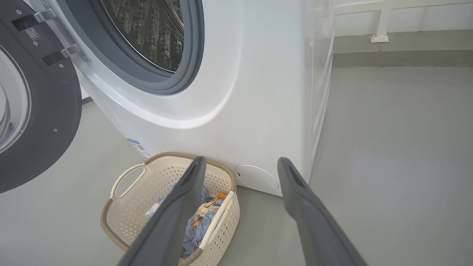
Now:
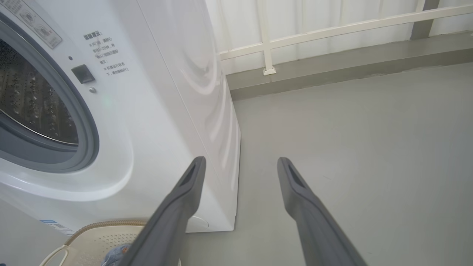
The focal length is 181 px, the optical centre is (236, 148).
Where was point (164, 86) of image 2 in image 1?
out of view
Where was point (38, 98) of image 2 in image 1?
[142, 26]
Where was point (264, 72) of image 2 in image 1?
[373, 39]
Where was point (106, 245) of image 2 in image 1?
[175, 176]
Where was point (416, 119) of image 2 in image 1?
out of view
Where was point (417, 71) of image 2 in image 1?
out of view
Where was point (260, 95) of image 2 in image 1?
[359, 66]
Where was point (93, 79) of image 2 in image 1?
out of view
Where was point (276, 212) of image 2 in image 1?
[356, 201]
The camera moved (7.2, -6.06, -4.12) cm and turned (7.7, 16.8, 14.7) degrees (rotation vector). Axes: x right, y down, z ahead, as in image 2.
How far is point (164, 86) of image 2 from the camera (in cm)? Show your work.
Same point in image 1: out of view, so can't triangulate
Estimated depth: about 24.7 cm
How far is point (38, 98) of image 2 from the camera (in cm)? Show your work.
Same point in image 1: (142, 26)
Lens distortion: too large to triangulate
Estimated depth: about 53.1 cm
